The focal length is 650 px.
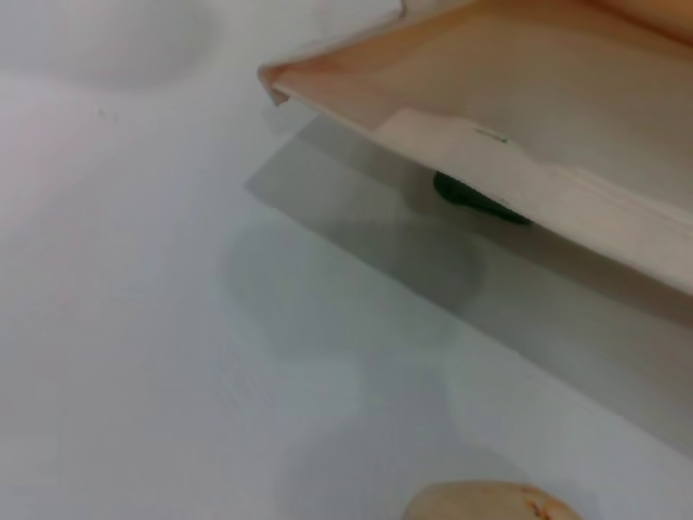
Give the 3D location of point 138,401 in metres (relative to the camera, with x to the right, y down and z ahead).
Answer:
(-0.071, 0.046, 0.219)

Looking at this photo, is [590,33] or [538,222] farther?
[590,33]

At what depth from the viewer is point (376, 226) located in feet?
0.862

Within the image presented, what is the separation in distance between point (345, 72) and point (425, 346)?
0.112m

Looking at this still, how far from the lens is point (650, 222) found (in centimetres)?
22.2

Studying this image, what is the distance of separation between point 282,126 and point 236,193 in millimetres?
40

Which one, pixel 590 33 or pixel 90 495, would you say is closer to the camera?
pixel 90 495

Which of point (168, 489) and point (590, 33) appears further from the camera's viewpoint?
point (590, 33)

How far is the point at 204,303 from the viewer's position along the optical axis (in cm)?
23.9

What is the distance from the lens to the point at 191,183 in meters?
0.265

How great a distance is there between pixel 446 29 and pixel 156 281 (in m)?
0.168

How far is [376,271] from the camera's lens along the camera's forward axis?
0.828ft

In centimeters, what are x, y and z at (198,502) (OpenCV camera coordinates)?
(-4.8, 7.4, 20.5)

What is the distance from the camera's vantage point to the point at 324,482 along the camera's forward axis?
211mm

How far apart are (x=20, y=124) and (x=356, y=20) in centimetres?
16.2

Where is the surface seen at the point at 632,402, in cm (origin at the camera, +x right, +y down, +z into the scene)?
(10.0, 5.0, 23.6)

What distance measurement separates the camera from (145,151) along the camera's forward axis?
0.889 feet

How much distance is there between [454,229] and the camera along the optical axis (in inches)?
10.49

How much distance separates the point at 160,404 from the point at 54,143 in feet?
0.398

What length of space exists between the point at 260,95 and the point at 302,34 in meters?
0.045

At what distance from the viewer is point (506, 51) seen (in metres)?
0.294
